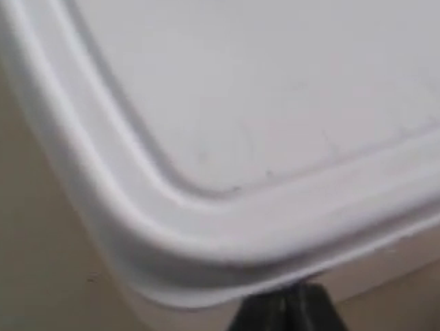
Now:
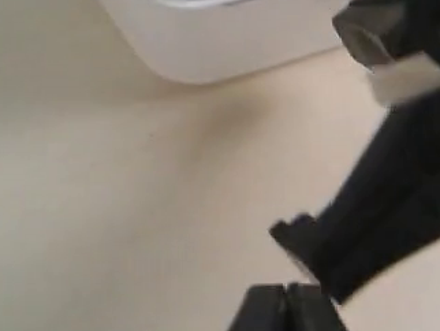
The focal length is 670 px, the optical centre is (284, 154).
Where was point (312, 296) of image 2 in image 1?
on the gripper
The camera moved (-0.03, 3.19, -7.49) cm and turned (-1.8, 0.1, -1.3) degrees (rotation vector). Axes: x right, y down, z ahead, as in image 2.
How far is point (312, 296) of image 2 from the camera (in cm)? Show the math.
Same point in image 1: it moves with the camera, so can't triangulate
Estimated depth ≈ 11.0 cm
